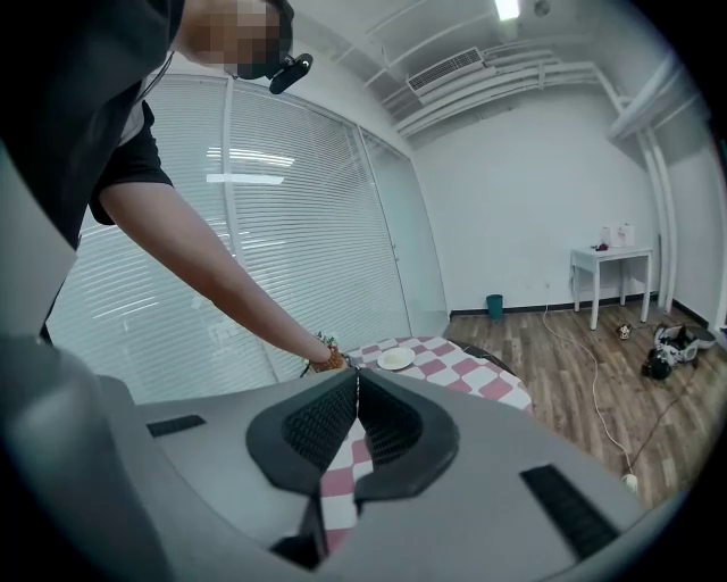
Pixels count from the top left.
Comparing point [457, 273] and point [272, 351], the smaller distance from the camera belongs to point [272, 351].
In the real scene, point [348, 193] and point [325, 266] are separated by 563 mm, point to point.
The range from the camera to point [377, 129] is 1456 mm.
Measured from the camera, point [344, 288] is 989 mm away.
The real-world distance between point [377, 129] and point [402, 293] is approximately 1764 mm.
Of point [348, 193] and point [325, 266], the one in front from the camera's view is point [325, 266].
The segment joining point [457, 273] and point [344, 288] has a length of 1895 mm.
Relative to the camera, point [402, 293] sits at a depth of 1427 mm.
